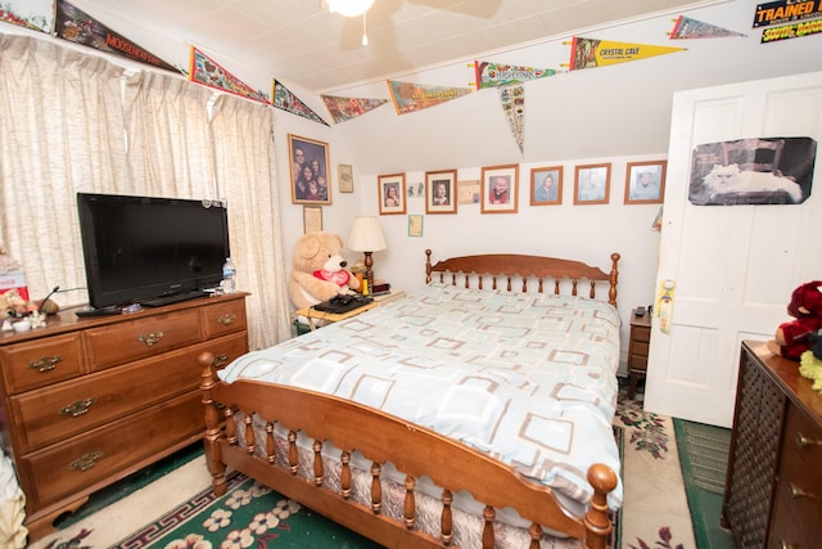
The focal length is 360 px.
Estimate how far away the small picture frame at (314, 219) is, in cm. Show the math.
Edge pixels: (312, 205), (312, 232)
Actual size ≈ 28.7 cm
Apparent size = 232 - 205 = 27 px
Distance = focal length × actual size / apparent size = 360 × 28.7 / 27 = 382.7 cm
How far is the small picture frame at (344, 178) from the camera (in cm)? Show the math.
Edge pixels: (344, 164), (346, 193)
Actual size ≈ 34.5 cm
Apparent size = √((346 - 344)² + (193 - 164)²) = 29 px
Distance = focal length × actual size / apparent size = 360 × 34.5 / 29 = 428.3 cm
